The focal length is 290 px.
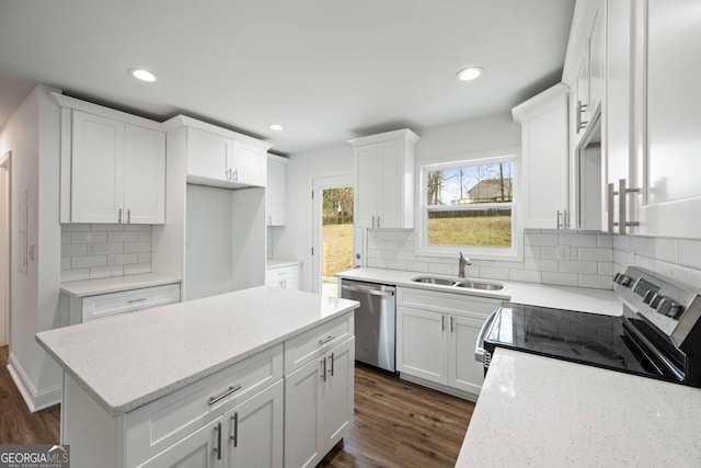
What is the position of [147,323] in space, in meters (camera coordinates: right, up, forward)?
(-1.01, -0.45, 1.47)

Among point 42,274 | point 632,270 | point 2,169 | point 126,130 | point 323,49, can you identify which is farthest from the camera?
point 2,169

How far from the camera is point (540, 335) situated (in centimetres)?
131

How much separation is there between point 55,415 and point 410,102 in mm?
3778

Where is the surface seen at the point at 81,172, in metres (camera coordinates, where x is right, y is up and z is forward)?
(-2.26, 0.52, 2.48)

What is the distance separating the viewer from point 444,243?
322 cm

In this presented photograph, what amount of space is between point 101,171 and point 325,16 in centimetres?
238

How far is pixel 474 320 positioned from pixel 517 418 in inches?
67.4

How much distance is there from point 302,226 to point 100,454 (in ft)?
11.3

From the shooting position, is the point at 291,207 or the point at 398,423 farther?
the point at 291,207

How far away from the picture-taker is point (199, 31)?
1.69 meters

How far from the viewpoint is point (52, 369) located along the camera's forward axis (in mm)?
2379

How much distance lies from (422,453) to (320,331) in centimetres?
109

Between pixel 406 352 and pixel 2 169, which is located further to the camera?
pixel 2 169

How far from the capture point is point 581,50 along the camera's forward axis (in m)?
1.57

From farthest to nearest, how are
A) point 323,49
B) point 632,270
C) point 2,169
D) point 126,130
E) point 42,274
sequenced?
1. point 2,169
2. point 126,130
3. point 42,274
4. point 323,49
5. point 632,270

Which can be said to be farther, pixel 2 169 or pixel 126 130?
pixel 2 169

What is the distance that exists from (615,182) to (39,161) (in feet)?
11.6

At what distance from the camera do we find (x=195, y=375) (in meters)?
0.98

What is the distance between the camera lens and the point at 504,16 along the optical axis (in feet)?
5.17

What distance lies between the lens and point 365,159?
10.7ft

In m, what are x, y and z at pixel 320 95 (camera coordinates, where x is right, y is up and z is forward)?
(-0.26, 1.17, 2.50)

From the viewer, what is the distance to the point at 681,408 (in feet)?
2.55
